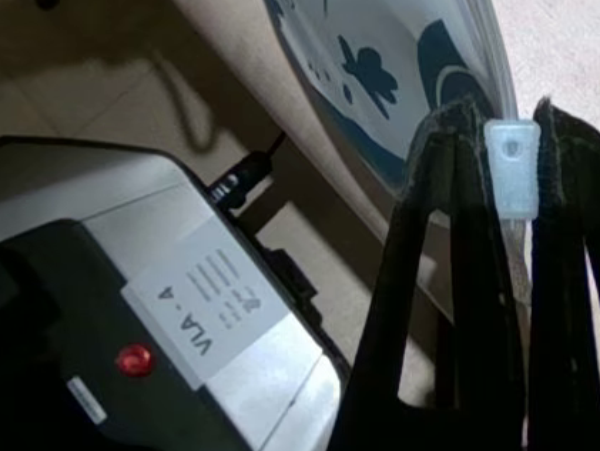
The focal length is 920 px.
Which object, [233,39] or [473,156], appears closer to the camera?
[473,156]

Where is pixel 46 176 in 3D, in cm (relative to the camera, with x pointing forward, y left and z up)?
(81.2, 21.1, 4.4)

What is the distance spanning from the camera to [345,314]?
1053mm

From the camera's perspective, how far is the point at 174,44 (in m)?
1.110

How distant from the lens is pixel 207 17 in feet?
0.878

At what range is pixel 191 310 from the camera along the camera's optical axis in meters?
0.780

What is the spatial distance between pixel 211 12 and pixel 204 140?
832mm

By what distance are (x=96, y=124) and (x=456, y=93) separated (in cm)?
101.2

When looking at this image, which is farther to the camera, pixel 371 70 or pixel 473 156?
pixel 371 70

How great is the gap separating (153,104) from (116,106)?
43 mm

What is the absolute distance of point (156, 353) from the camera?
30.77 inches

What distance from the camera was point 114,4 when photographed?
1.123 m

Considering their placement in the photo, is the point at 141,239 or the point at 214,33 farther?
the point at 141,239

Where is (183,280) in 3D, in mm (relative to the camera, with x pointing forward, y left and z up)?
(783, 94, -43)

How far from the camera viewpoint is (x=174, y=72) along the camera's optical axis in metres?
1.106

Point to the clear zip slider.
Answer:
(512, 167)

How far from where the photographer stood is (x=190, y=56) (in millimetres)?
1108

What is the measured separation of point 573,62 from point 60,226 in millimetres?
635
